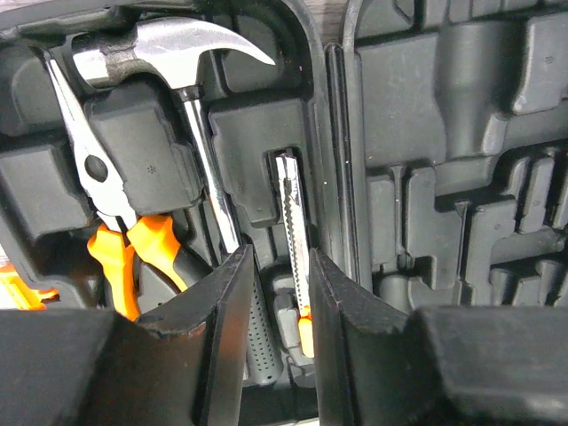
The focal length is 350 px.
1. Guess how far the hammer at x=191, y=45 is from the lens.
The depth is 12.8 cm.
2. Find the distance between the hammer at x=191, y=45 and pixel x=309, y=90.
About 4.7 cm, straight-line.
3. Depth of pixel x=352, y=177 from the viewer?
Depth: 15.2 cm.
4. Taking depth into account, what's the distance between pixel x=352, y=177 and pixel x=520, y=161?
roughly 9.1 cm
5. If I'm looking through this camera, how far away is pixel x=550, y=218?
Around 18.5 cm.
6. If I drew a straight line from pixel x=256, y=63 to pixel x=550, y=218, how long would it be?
approx 17.3 cm
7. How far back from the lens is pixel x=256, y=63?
It's 15.0 cm away.
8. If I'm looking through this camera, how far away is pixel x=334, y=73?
It's roughly 13.1 cm from the lens.
